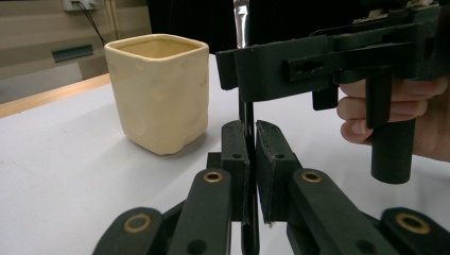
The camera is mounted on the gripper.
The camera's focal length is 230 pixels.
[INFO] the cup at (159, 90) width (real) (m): 0.096
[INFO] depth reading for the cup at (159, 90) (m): 0.203
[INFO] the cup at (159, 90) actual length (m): 0.136
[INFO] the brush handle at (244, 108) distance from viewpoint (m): 0.096
